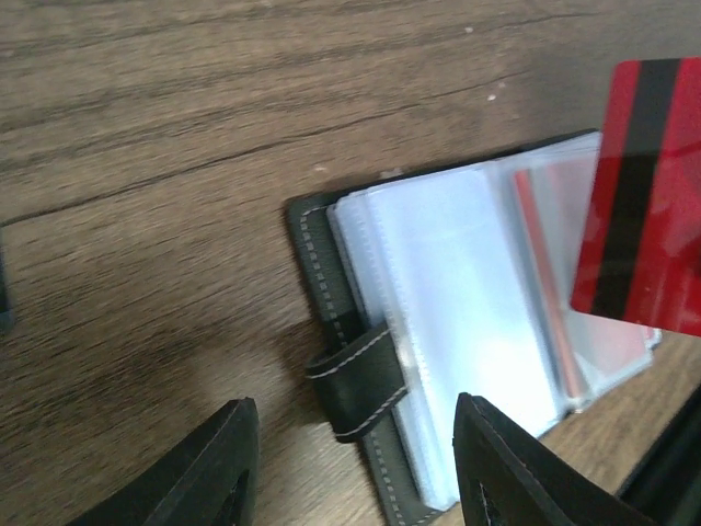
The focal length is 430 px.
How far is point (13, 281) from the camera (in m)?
0.091
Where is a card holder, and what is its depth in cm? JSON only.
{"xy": [356, 378], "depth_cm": 10.9}
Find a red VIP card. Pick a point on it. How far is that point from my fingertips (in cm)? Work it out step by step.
Where the fingertips would meet: pixel (357, 423), depth ≈ 9.5 cm
Red VIP card: pixel (639, 269), depth ≈ 14.2 cm
Forward = object depth - fingertip depth = 14.2 - 9.5 = 4.7 cm
Right of the fingertips ≈ 9.4 cm
Down from the fingertips ≈ -3.4 cm
Straight-line distance = √(forward² + right² + down²) = √(4.7² + 9.4² + (-3.4)²) = 11.0 cm
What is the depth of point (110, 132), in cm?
10.3
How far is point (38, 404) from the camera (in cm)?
9.1
